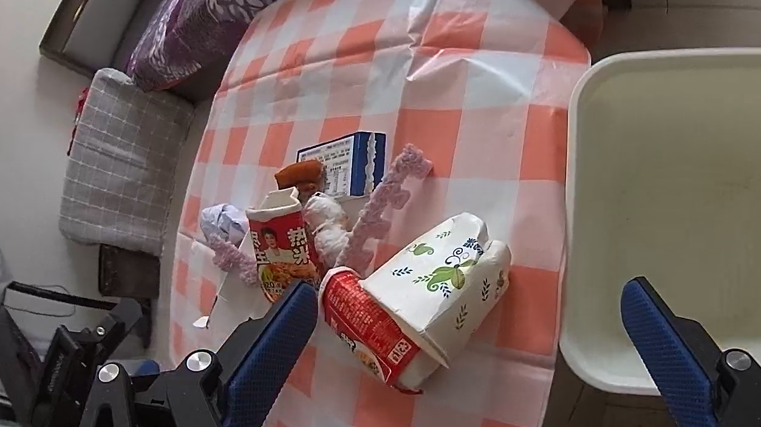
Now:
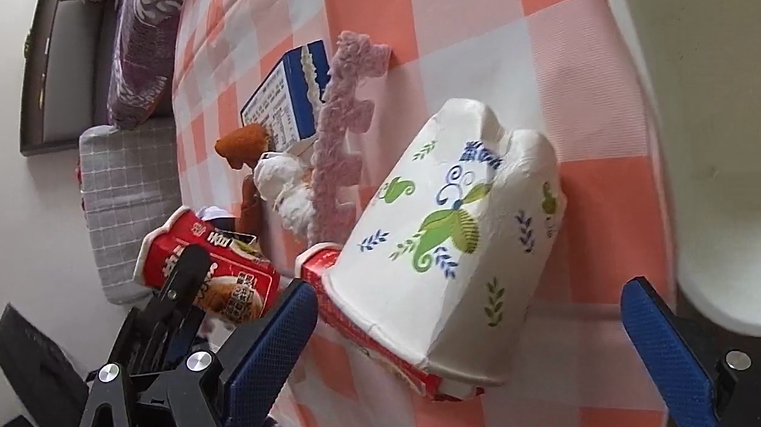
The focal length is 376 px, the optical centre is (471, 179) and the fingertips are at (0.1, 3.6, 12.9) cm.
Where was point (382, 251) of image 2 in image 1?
[407, 278]
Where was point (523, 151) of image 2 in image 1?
[495, 251]
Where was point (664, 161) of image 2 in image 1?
[566, 277]
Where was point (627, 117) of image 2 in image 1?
[553, 250]
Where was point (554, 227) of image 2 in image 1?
[499, 294]
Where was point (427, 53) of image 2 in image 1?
[455, 177]
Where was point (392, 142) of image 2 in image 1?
[412, 221]
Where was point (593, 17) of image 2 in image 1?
[553, 193]
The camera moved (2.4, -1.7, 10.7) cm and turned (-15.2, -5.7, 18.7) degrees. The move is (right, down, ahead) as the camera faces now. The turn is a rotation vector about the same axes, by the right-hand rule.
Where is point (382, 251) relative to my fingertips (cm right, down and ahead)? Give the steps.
Same point in image 1: (407, 278)
Lens distortion: small
With the camera's turn undone = (407, 278) rotated by (15.2, 5.7, -18.7) degrees = (464, 186)
Shift in x = 464 - 382 = 82 px
Pixels from centre = 464 - 471 = -7 px
Depth = (focal length × move right - pixels from centre × move ahead) / shift = (376 × 2.4 - (-7) × 10.7) / 82 = (902.4 - (-74.9)) / 82 = 977.3 / 82 = 11.9 cm
Right of the camera = (x - centre x) × depth / focal length = (382 - 471) × 11.9 / 376 = -2.8 cm
Down from the camera = (y - centre y) × depth / focal length = (251 - 179) × 11.9 / 376 = 2.3 cm
Offset = (right, down, depth) - fingertips = (-2.8, 2.3, 11.9) - (0.1, 3.6, 12.9) = (-2.9, -1.3, -1.0) cm
Between the fingers? maybe
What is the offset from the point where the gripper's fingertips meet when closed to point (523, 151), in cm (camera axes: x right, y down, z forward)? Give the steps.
Same point in image 1: (495, 251)
Lens distortion: too large to triangulate
Depth by eye ≈ 11.6 cm
Right of the camera = (x - centre x) × depth / focal length = (523 - 471) × 11.6 / 376 = 1.6 cm
Down from the camera = (y - centre y) × depth / focal length = (151 - 179) × 11.6 / 376 = -0.9 cm
Offset = (right, down, depth) - fingertips = (1.6, -0.9, 11.6) - (0.1, 3.6, 12.9) = (1.5, -4.5, -1.3) cm
Between the fingers? no
